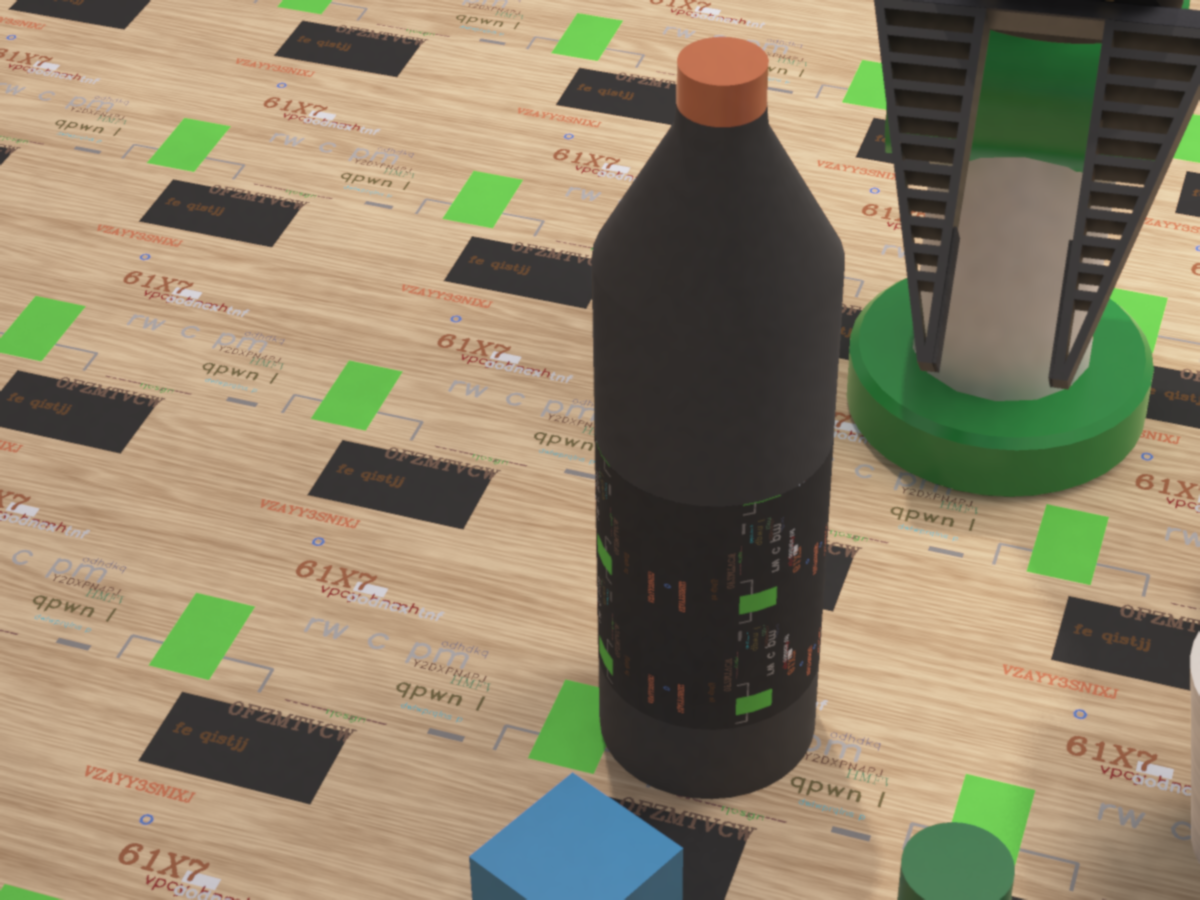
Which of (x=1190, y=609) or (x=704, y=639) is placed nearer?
(x=704, y=639)

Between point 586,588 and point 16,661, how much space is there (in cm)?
24.2

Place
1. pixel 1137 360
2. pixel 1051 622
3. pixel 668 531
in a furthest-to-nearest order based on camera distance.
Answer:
pixel 1137 360 → pixel 1051 622 → pixel 668 531

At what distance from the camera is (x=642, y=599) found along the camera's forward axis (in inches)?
36.37

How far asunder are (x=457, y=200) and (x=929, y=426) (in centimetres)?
31.6

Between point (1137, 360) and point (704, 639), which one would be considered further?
point (1137, 360)

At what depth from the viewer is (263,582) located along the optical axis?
1079 mm

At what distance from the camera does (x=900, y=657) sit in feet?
3.414

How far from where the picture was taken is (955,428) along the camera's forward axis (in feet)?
3.603

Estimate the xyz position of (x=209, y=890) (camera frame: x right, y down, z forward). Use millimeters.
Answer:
(-149, 168, 951)

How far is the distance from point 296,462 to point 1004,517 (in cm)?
32.1

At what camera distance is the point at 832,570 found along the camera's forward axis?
42.56 inches

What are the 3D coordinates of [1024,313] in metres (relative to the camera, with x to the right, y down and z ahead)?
(0.184, -0.059, 1.081)

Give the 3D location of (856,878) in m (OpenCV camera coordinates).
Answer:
(0.098, 0.164, 0.951)

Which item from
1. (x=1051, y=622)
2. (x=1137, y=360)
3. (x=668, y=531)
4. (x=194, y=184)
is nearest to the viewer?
(x=668, y=531)

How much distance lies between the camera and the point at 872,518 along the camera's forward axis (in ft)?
3.629

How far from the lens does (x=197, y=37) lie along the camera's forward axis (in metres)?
1.422

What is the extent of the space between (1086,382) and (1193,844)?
24.5cm

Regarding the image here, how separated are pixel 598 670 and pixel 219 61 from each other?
55.1 centimetres

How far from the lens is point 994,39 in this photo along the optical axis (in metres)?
0.989

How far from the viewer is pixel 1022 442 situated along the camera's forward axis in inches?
43.03

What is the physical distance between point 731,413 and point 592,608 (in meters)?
0.231
